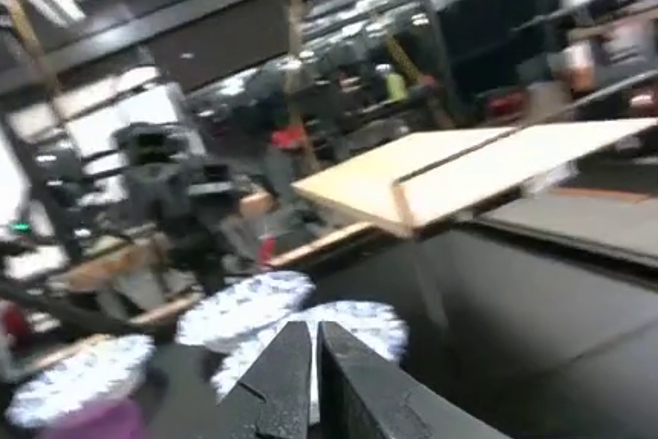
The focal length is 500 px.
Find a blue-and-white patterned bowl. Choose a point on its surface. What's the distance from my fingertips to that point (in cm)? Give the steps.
Where the fingertips would meet: at (322, 350), depth ≈ 10.9 cm
Blue-and-white patterned bowl: at (74, 380), depth ≈ 68.6 cm
Ahead = object depth − fingertip depth = 68.6 − 10.9 = 57.7 cm
Right of the fingertips ≈ -28.6 cm
Down from the fingertips ≈ 13.9 cm
Distance = √(ahead² + right² + down²) = √(57.7² + (-28.6)² + 13.9²) = 65.9 cm
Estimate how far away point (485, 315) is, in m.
0.468
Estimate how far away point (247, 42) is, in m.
4.178
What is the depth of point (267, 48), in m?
4.223
